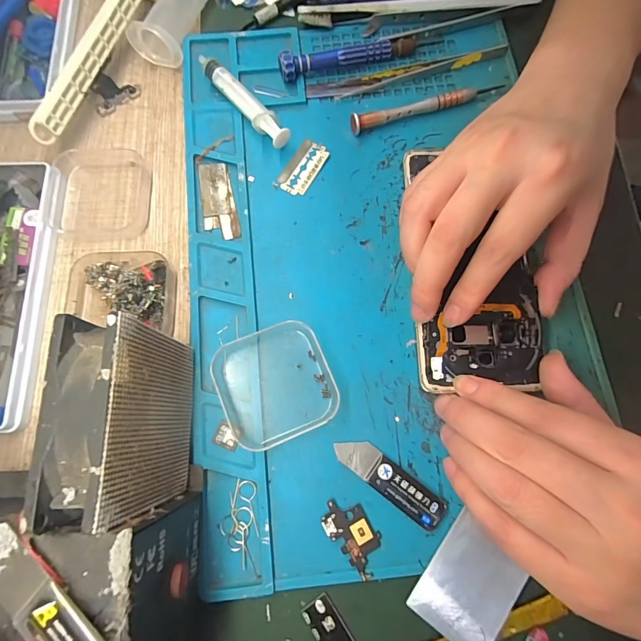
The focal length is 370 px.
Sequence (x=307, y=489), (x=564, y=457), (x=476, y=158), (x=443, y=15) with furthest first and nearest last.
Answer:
(x=443, y=15), (x=307, y=489), (x=476, y=158), (x=564, y=457)

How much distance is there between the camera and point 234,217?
0.249 meters

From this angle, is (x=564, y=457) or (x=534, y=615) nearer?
(x=564, y=457)

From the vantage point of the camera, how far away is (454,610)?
19.1 cm

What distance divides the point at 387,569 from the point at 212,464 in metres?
0.111

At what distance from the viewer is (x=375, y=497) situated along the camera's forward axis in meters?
0.205

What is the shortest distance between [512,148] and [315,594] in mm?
249

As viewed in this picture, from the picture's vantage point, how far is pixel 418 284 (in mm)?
201

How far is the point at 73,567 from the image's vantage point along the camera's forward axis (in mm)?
125

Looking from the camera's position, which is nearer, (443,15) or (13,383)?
(13,383)

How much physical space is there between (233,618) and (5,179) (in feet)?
1.044

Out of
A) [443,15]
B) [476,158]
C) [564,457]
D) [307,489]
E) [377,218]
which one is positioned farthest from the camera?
[443,15]

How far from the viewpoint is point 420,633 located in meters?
0.191

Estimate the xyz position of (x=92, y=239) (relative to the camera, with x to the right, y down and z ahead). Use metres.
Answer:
(-0.156, -0.056, 0.250)

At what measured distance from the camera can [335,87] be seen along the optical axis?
0.272m

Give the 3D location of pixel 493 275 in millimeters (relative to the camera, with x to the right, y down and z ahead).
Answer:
(90, -23, 189)

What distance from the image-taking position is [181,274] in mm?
245

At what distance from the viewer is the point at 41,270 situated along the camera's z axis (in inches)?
9.29

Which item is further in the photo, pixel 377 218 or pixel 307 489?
pixel 377 218

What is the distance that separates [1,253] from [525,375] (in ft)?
1.116

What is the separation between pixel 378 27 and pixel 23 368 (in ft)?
1.129

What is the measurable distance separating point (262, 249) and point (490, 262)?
13.9 centimetres

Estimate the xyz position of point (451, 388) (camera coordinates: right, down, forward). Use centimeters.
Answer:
(7.6, 4.0, 21.3)
